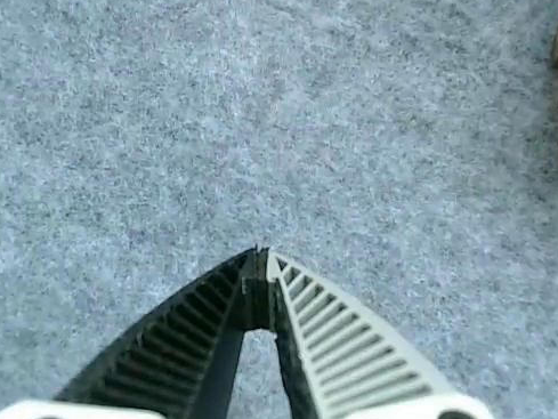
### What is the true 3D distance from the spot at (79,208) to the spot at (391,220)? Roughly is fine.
A straight line from the spot at (79,208) to the spot at (391,220) would be 9 cm long.

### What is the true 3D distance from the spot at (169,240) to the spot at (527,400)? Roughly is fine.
A straight line from the spot at (169,240) to the spot at (527,400) would be 11 cm long.

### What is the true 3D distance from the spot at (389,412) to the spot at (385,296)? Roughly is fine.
A straight line from the spot at (389,412) to the spot at (385,296) would be 8 cm long.

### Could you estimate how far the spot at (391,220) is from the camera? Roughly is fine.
The camera is separated from the spot at (391,220) by 15 cm.

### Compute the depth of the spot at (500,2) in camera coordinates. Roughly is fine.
The camera is separated from the spot at (500,2) by 16 cm.

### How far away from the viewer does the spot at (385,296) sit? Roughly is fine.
The distance between the camera and the spot at (385,296) comes out to 15 cm.

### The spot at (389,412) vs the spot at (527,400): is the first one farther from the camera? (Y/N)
N.

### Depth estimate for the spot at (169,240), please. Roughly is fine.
In this image, the depth of the spot at (169,240) is roughly 15 cm.

